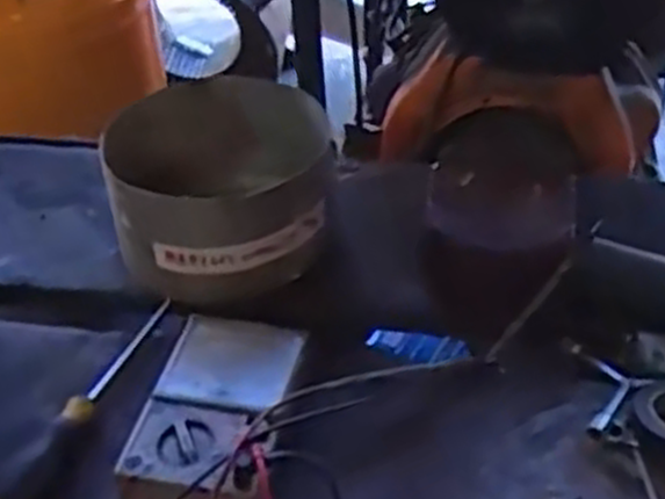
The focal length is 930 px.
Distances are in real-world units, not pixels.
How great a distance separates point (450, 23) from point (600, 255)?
0.40 m

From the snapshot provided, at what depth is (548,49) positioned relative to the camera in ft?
3.22

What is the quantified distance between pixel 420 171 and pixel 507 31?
22.3cm

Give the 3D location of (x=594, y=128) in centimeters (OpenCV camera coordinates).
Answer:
(30.1, -13.8, 103.5)

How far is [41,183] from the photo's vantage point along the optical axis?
2.900ft

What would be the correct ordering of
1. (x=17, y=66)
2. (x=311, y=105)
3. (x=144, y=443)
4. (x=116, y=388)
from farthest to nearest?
(x=17, y=66)
(x=311, y=105)
(x=116, y=388)
(x=144, y=443)

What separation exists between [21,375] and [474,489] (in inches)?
12.97

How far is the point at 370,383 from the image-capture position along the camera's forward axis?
649 mm

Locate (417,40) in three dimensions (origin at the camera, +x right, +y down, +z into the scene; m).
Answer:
(0.099, -0.245, 1.066)

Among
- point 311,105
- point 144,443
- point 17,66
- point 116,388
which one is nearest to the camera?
point 144,443

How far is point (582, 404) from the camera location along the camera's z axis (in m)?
0.65

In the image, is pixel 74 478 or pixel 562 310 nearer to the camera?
pixel 74 478

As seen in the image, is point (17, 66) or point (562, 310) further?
point (17, 66)

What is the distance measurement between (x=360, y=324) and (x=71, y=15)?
575 mm

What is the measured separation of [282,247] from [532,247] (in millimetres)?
188

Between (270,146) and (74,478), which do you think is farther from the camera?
(270,146)

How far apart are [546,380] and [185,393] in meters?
0.25

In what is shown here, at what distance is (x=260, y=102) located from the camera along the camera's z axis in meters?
0.77

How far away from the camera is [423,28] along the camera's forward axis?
3.457ft

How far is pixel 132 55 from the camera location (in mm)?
1159

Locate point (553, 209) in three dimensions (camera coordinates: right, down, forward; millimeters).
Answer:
(177, -32, 735)

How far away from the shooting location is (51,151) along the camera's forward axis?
917 millimetres

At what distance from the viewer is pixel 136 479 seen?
59.8 cm
